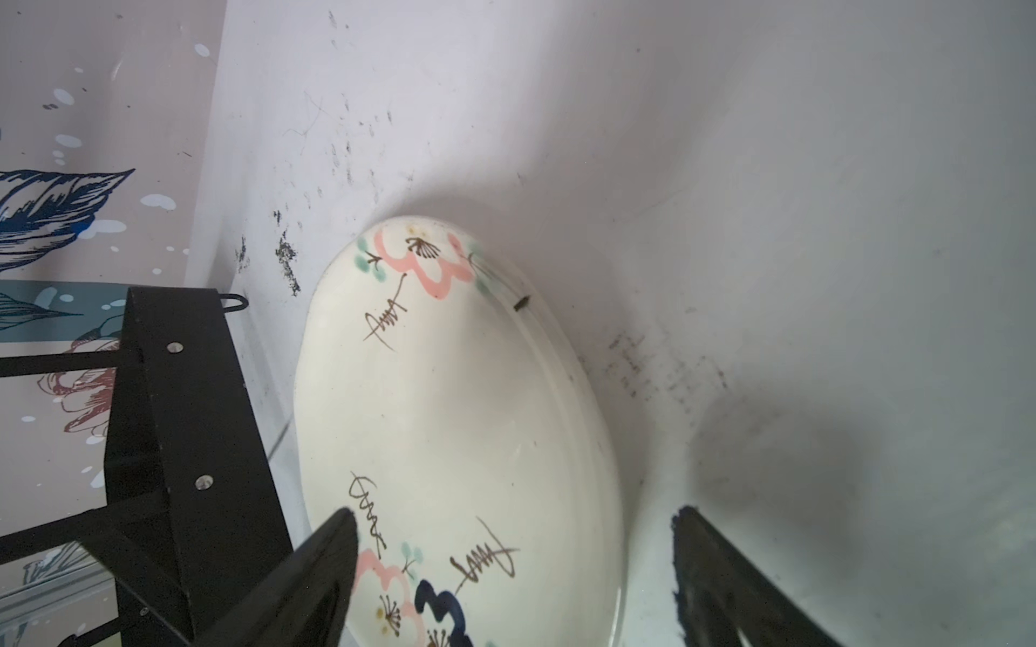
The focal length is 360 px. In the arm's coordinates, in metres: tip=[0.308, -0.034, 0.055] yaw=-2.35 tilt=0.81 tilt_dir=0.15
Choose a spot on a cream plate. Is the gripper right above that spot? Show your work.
Cream plate: pixel (451, 425)
Spot straight below the gripper: (572, 482)
Gap right in the image ~ -0.060 m
Gap up in the image ~ 0.007 m
Image right, in the arm's axes = (cos(yaw), sin(yaw)) = (cos(-2.35), sin(-2.35)) = (-0.703, -0.711)
Image up, in the arm's axes = (-sin(yaw), cos(yaw)) = (0.711, -0.703)
Move = gap right * image right + gap up * image up = -0.060 * (-0.703, -0.711) + 0.007 * (0.711, -0.703) = (0.047, 0.038) m
New position = tip + move = (0.308, -0.034) + (0.047, 0.038) = (0.355, 0.004) m
Length of the move = sqrt(0.047**2 + 0.038**2) = 0.060 m
Lined up (within 0.02 m)? 0.060 >= 0.02, so no
